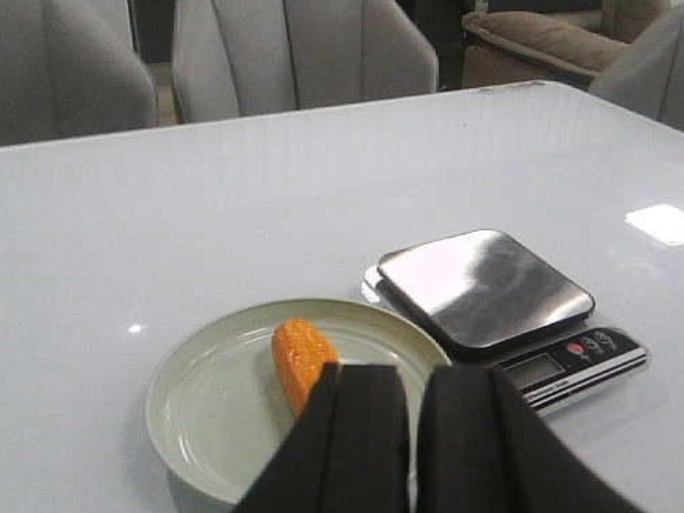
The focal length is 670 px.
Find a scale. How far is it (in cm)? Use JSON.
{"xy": [498, 306], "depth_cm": 51.7}
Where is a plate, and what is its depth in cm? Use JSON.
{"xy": [218, 413], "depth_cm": 43.9}
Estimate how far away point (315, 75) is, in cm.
127.9
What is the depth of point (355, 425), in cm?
9.4
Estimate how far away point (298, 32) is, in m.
1.25
